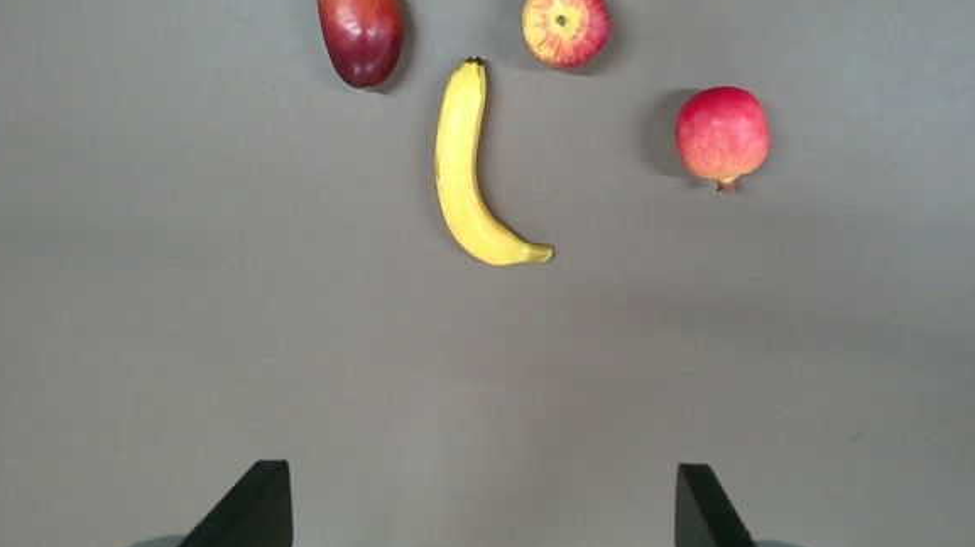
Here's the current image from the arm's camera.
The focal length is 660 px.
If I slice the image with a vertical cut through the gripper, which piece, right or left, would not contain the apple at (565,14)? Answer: Left.
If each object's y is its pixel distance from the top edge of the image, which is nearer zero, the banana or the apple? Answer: The apple.
